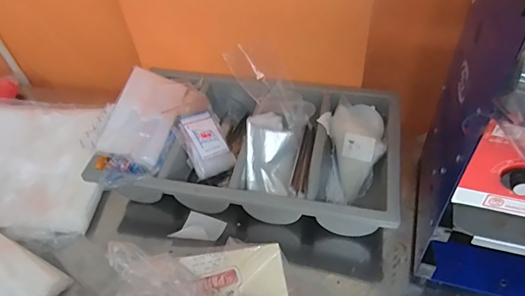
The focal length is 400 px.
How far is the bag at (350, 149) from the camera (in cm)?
70.6
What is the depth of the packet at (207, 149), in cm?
71.4
